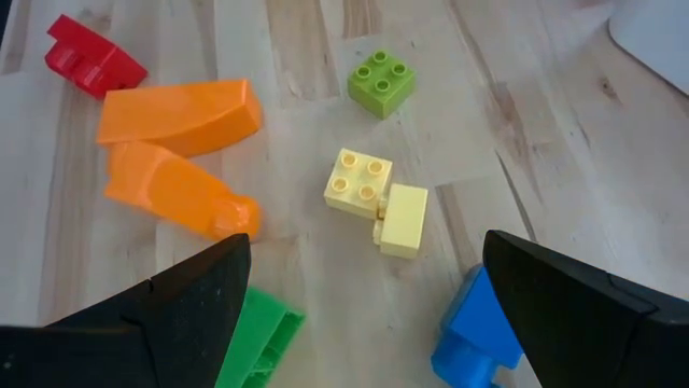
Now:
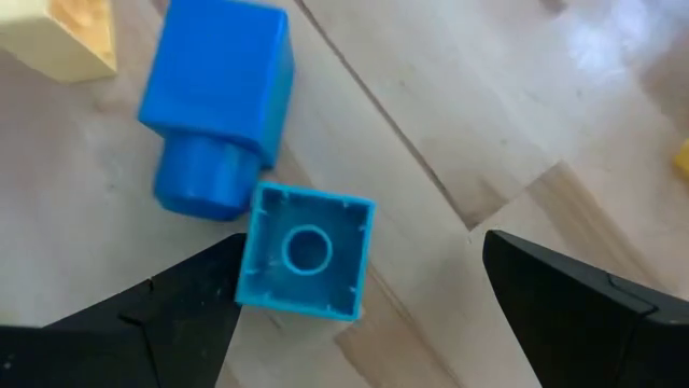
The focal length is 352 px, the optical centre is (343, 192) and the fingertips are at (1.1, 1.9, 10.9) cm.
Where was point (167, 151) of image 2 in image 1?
[447, 348]
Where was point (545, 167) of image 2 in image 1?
out of view
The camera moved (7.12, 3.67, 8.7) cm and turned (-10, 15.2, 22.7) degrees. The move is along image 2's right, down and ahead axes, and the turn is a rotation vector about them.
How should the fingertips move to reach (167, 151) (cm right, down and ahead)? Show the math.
In image 1: (447, 348)
Lens distortion: small
With the camera's turn undone = (447, 348) rotated by (10, -15.2, -22.7) degrees = (385, 245)
Disparity in x = 385 − 167 = 218 px
Pixels from centre = 385 − 343 = 42 px
Depth = (focal length × move right − pixels from centre × move ahead) / disparity = (352 × 7.12 − 42 × 8.7) / 218 = (2506.24 − 365.4) / 218 = 2140.84 / 218 = 9.8 cm
Right of the camera = (x − centre x) × depth / focal length = (167 − 343) × 9.8 / 352 = -4.9 cm
Down from the camera = (y − centre y) × depth / focal length = (151 − 192) × 9.8 / 352 = -1.1 cm
Offset = (right, down, depth) − fingertips = (-4.9, -1.1, 9.8) − (1.1, 1.9, 10.9) = (-6.0, -3.0, -1.1) cm
Between the fingers? no
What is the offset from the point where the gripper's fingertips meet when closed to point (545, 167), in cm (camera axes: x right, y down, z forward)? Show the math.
In image 1: out of view, so can't triangulate
Estimated depth ≈ 12.3 cm
Right of the camera = (x − centre x) × depth / focal length = (545 − 343) × 12.3 / 352 = 7.1 cm
Down from the camera = (y − centre y) × depth / focal length = (167 − 192) × 12.3 / 352 = -0.9 cm
Offset = (right, down, depth) − fingertips = (7.1, -0.9, 12.3) − (1.1, 1.9, 10.9) = (6.0, -2.8, 1.4) cm
Between the fingers? no
